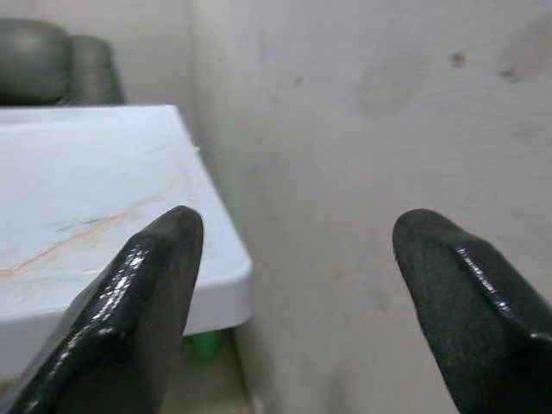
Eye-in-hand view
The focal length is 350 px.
Which is further off, the spot at pixel (x=456, y=90) or the spot at pixel (x=39, y=225)?

spot at pixel (x=39, y=225)

How far does the spot at pixel (x=168, y=172) lie from the point of view of this shot, in centimeters? Round it. Leave out the unit.

46

Depth reading at the spot at pixel (x=184, y=272), in centimeters? Round it. Leave out the unit.

8

how far away is the spot at pixel (x=442, y=75) from the camera in this shot
I need it in centimeters. Round it. Leave out the unit.

21

Check if the spot at pixel (x=334, y=62) is closer to camera than the spot at pixel (x=453, y=15). Reply YES or NO.

NO

What is the distance between the spot at pixel (x=39, y=225) and the spot at pixel (x=184, y=272), measured point to point, in centimeters? Round it. Leave out the unit.

30

